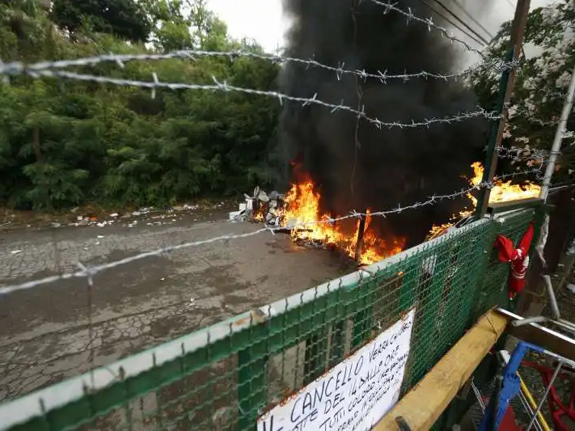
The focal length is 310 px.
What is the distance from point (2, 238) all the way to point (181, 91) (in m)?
7.45

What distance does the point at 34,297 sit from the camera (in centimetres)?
452

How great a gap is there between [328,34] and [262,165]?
478 centimetres

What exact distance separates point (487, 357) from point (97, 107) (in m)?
11.3

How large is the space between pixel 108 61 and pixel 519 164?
8.24m

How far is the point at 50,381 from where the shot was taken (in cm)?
307

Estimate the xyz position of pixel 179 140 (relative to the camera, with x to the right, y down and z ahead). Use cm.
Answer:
(-358, -249, 1017)

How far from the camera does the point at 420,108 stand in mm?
8093

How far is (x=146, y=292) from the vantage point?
4899 millimetres

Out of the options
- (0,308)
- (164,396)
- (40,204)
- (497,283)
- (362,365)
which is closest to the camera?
(362,365)

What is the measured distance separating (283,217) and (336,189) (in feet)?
5.85

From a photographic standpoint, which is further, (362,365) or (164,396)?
(164,396)

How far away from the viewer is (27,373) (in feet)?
10.3

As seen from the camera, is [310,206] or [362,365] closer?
[362,365]

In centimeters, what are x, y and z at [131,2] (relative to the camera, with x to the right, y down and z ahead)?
(-747, -1015, 1455)

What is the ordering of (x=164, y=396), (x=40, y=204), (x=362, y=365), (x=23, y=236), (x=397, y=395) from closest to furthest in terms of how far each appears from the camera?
(x=362, y=365), (x=397, y=395), (x=164, y=396), (x=23, y=236), (x=40, y=204)

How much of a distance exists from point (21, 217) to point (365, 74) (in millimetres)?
10025

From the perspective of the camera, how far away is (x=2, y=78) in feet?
2.65

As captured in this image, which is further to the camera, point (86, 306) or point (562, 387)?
point (86, 306)

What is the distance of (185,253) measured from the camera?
6.49m

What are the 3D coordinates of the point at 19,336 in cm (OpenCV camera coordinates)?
(-330, 150, 369)

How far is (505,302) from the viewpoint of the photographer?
3783 mm

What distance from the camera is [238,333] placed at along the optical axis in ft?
3.23
